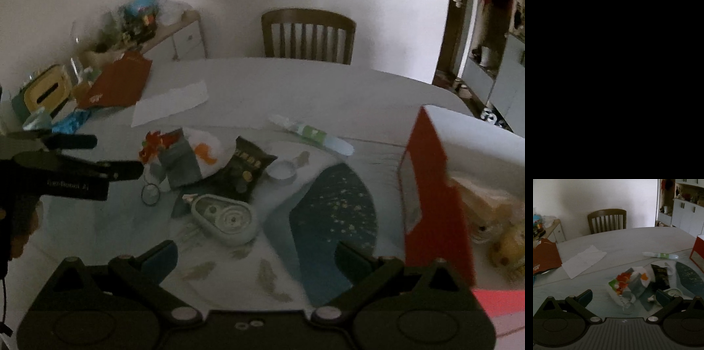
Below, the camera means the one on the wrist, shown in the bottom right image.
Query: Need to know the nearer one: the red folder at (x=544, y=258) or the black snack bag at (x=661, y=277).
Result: The black snack bag
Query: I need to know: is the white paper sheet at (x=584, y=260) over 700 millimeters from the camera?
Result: Nope
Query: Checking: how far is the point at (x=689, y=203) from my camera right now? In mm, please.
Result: 1449 millimeters
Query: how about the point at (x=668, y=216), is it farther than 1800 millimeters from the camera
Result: Yep
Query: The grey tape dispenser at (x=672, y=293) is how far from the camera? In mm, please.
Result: 216 millimeters
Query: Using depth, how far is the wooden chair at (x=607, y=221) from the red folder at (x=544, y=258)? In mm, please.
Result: 930 millimeters
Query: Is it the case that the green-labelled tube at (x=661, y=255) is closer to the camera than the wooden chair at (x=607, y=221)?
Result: Yep
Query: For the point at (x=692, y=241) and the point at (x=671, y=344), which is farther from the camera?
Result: The point at (x=692, y=241)
